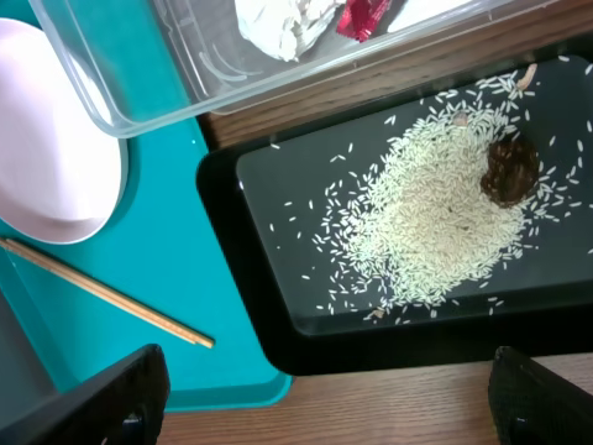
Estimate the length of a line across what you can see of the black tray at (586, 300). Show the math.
True size ≈ 19.5 cm
Edges: (419, 87), (444, 363)
Size in the image = √((444 - 419)² + (363 - 87)²) = 277 px
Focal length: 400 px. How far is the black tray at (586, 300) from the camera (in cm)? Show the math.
Distance from the camera = focal length · true size / size in the image = 400 · 19.5 / 277 = 28.2 cm
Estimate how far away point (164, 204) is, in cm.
34.7
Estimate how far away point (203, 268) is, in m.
0.36
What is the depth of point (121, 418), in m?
0.07
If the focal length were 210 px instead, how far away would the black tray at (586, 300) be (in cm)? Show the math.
Distance from the camera = focal length · true size / size in the image = 210 · 19.5 / 277 = 14.8 cm
